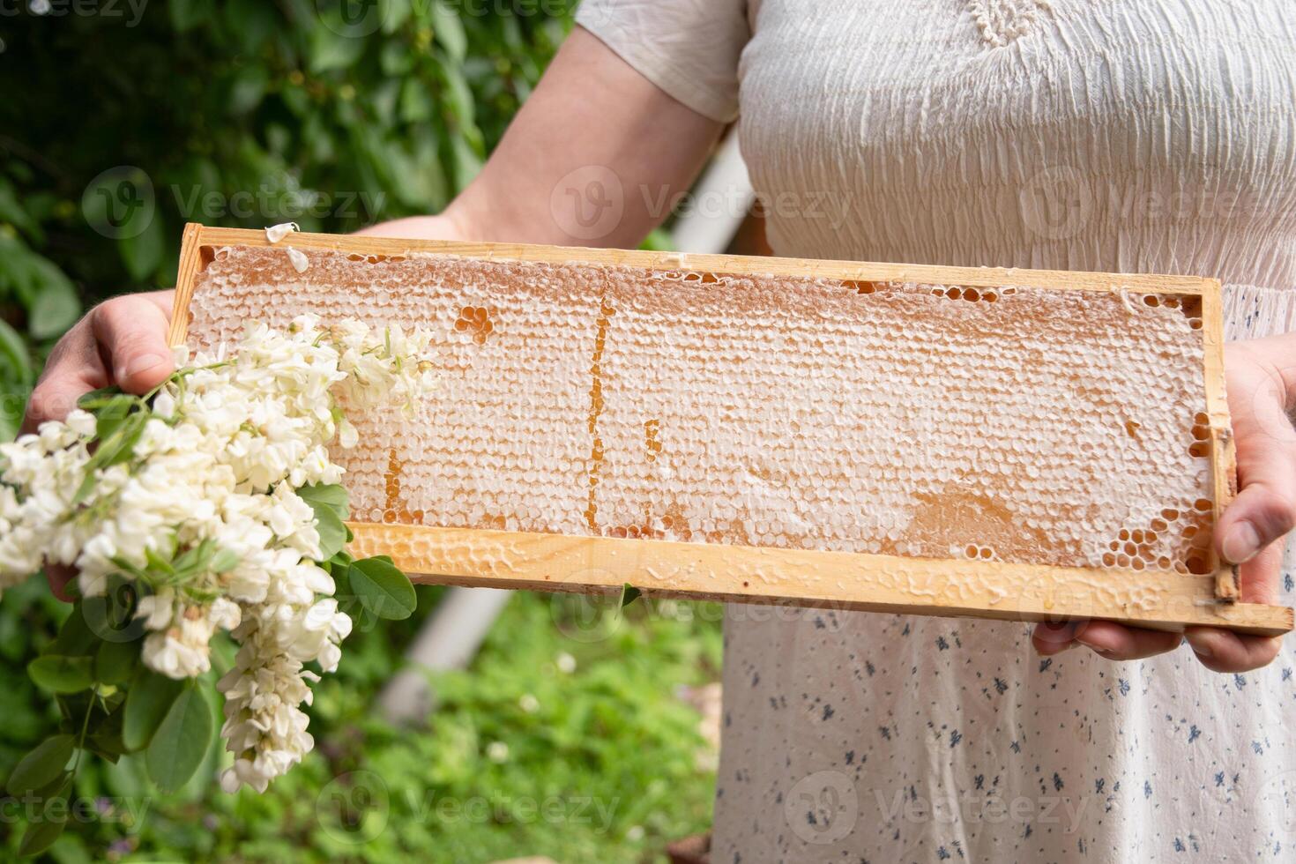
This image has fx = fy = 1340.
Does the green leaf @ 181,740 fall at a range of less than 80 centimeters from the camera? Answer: yes
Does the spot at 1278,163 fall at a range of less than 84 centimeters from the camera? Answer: yes
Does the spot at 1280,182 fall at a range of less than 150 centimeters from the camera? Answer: yes
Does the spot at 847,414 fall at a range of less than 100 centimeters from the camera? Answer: yes
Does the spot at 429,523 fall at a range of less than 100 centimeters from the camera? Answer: yes
